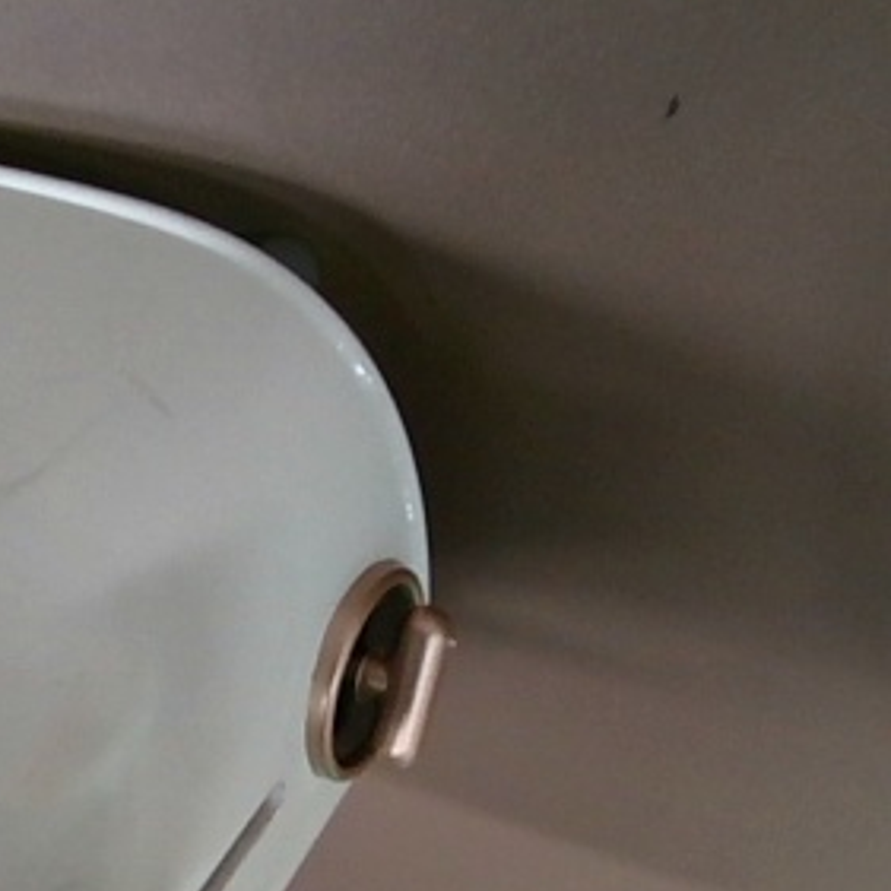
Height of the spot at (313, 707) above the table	6.0 centimeters.
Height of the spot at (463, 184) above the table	0.0 centimeters.
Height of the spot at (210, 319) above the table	3.4 centimeters.
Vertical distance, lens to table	17.0 centimeters.
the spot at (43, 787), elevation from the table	10.9 centimeters.
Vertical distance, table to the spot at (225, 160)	0.0 centimeters.
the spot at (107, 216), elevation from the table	2.2 centimeters.
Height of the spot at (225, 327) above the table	3.4 centimeters.
